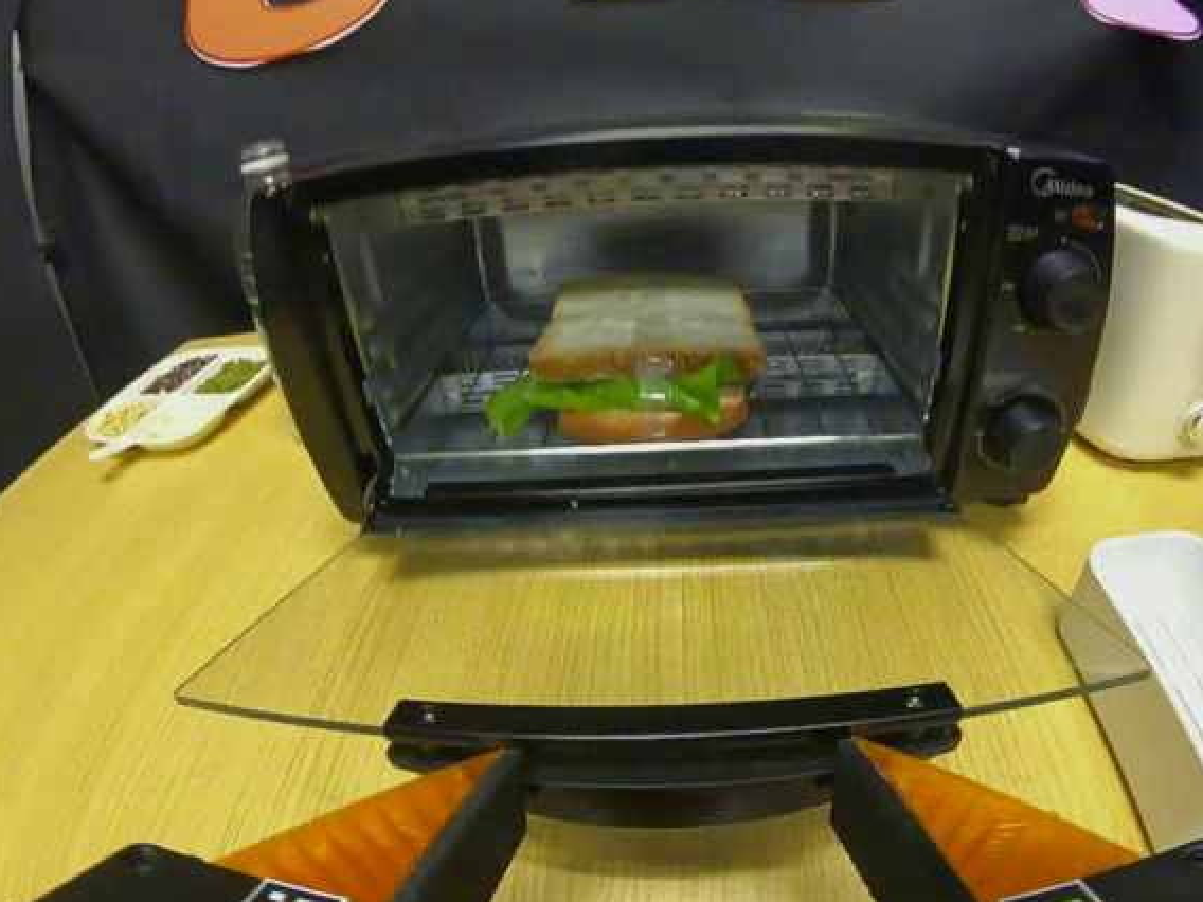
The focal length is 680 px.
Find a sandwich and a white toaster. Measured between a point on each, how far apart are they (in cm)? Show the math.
Sandwich: at (647, 354), depth ≈ 26.8 cm
White toaster: at (1193, 265), depth ≈ 25.1 cm
Difference in the image plane ≈ 27.0 cm
Depth difference = 26.8 - 25.1 = 1.7 cm
Straight-line distance = √(difference in the image plane² + depth difference²) = √(27.0² + 1.7²) = 27.1 cm
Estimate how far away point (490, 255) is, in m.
0.409
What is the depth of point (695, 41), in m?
0.521
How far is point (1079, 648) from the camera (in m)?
0.223
